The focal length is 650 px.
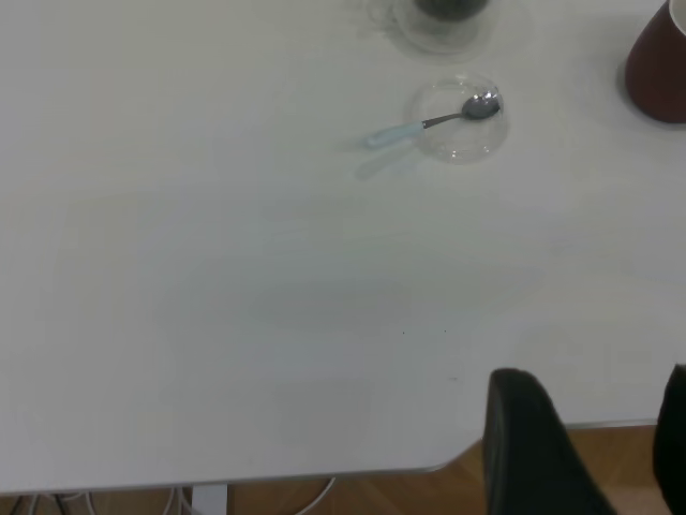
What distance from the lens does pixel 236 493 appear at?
3.394 feet

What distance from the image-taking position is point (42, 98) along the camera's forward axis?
56.2 cm

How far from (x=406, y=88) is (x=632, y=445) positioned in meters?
0.814

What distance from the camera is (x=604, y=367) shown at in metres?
0.473

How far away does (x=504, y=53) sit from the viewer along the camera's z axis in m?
0.595

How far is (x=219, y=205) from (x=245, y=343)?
0.118 m

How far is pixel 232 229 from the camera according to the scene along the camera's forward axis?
1.689 feet

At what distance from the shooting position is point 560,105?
1.873 ft

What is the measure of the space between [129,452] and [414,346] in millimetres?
208

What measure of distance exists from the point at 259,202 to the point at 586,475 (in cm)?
45.6

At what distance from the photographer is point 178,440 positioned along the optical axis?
17.59 inches

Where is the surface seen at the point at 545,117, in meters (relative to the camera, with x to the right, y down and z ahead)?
(0.166, -0.126, 0.565)

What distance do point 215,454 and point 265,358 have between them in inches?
2.85

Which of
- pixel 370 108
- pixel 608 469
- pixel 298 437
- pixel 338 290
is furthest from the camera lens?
pixel 608 469

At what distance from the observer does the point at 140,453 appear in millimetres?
443

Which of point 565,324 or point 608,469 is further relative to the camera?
point 608,469

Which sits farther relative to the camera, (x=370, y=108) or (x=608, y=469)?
(x=608, y=469)

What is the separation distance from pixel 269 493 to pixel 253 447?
0.636m

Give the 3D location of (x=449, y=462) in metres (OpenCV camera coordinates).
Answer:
(0.067, 0.134, 0.447)

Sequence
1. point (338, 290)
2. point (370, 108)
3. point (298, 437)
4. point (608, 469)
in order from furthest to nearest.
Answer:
point (608, 469), point (370, 108), point (338, 290), point (298, 437)

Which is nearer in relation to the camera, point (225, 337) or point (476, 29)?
point (225, 337)

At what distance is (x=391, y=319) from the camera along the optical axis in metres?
0.486

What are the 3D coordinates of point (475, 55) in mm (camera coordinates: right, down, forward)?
(112, -189, 594)
